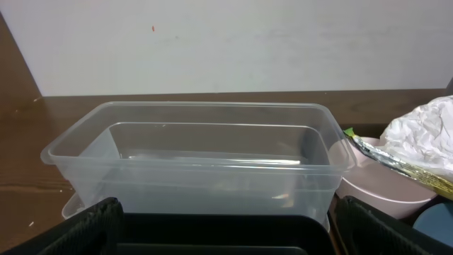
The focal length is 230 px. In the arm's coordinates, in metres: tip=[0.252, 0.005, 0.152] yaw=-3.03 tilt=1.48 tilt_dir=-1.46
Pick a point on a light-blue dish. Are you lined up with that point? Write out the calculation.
Light-blue dish: pixel (433, 224)
Going straight down, the gripper lands: below the picture
Gap right in the picture ≈ 0.204 m
Gap up in the picture ≈ 0.083 m
Picture right, in the arm's axes = (cos(yaw), sin(yaw)) = (cos(-3.03), sin(-3.03)) = (-0.994, -0.111)
Picture up, in the arm's axes = (-sin(yaw), cos(yaw)) = (0.111, -0.994)
Move = gap right × picture right + gap up × picture up = 0.204 × (-0.994, -0.111) + 0.083 × (0.111, -0.994) = (-0.194, -0.105) m
New position = tip + move = (0.252, 0.005) + (-0.194, -0.105) = (0.058, -0.100) m
Distance to move = √((-0.194)² + (-0.105)²) = 0.221 m
Lined up (within 0.02 m)? 0.221 ≥ 0.02, so no
